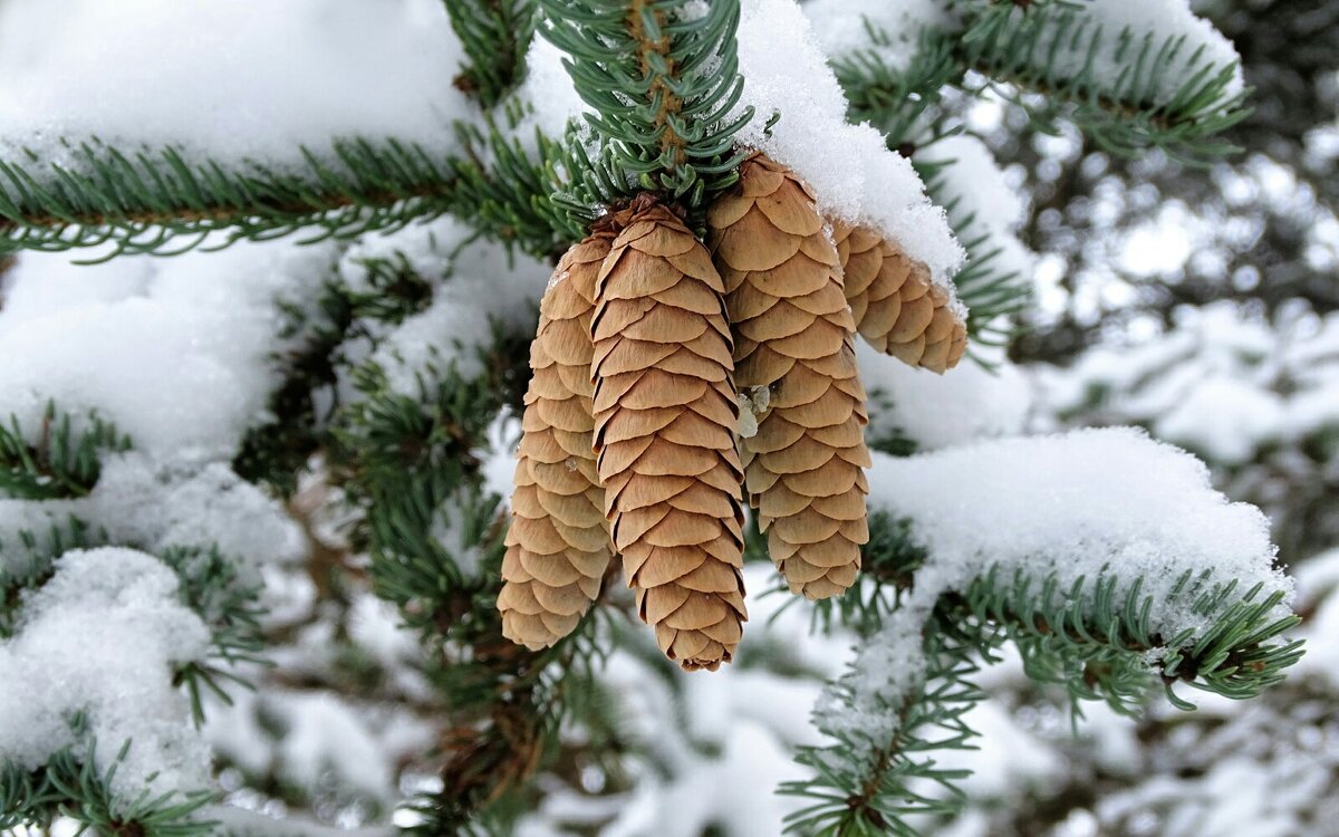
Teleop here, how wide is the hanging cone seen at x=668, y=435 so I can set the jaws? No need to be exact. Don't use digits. Three centimetres
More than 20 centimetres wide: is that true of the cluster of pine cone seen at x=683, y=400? No
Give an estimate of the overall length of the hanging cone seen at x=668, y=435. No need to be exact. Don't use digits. Ten centimetres
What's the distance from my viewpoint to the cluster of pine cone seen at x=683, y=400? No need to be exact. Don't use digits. Twenty-seven centimetres
